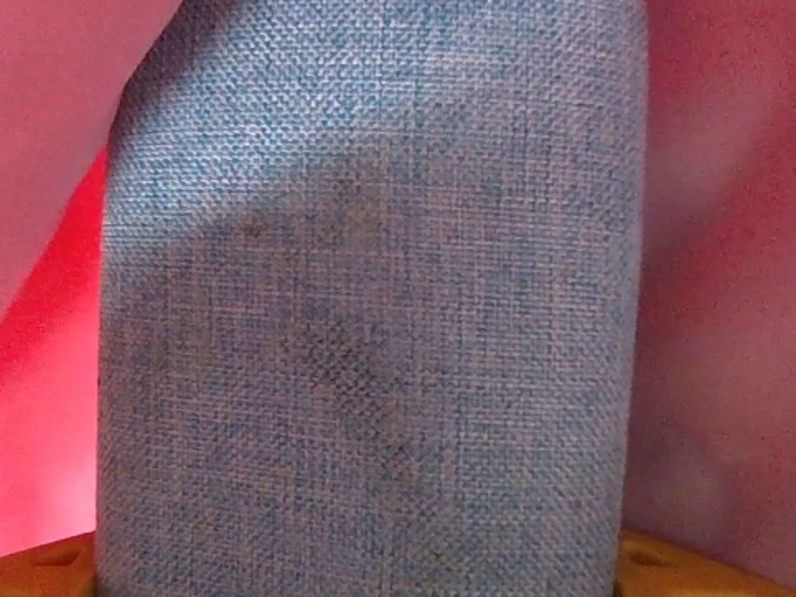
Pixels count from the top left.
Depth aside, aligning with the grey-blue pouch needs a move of 0.00 metres right and 0.04 metres up.
